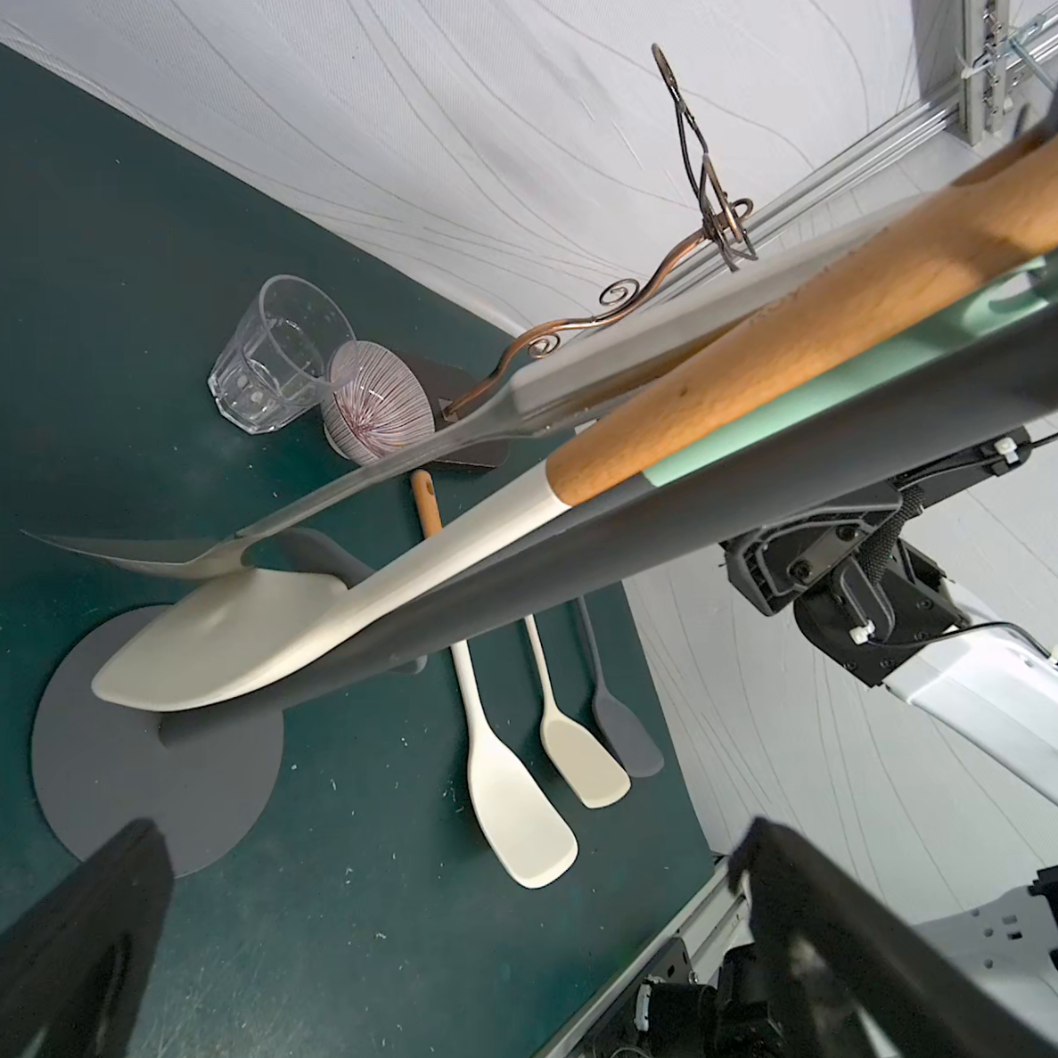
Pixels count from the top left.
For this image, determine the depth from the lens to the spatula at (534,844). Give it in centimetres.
47.0
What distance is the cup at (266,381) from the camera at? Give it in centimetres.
41.6
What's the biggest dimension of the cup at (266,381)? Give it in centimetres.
11.2
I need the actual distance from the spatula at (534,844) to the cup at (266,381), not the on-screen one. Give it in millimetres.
385
